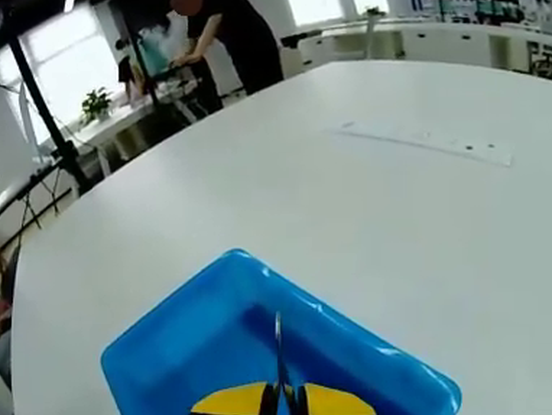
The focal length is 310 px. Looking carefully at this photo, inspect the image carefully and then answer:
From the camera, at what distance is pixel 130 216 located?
43.4cm

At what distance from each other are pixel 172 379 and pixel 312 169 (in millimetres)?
285

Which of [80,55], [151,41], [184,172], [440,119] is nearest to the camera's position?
[440,119]

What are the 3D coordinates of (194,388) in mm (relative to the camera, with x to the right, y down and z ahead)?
(-56, 119, 173)

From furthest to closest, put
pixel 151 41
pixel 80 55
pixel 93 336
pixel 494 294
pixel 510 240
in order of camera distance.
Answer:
pixel 80 55, pixel 151 41, pixel 93 336, pixel 510 240, pixel 494 294

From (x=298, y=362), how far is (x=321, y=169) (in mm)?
251

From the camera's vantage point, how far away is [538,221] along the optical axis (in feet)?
0.658

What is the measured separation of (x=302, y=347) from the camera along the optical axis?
0.177m

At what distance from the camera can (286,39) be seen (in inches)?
122.21

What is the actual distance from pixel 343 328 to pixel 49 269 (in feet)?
1.564

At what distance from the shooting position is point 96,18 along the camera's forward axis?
3040 millimetres

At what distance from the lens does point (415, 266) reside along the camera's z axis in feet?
0.695

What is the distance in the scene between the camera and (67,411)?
17.3 centimetres

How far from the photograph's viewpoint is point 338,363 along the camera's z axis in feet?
0.513

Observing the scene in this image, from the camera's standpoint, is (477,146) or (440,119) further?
(440,119)

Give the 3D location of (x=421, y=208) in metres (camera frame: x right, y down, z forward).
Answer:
(0.135, -0.001, 0.263)

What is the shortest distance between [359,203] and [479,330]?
172mm

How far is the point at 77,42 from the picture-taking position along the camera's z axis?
3.005 meters

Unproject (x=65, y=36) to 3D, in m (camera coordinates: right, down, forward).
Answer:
(-2.767, -2.353, 2.871)

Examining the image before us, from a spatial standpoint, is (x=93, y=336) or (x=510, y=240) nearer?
(x=510, y=240)

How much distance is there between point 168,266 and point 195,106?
2258mm

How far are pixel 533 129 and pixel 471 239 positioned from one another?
0.969 ft

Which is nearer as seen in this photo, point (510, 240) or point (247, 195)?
point (510, 240)
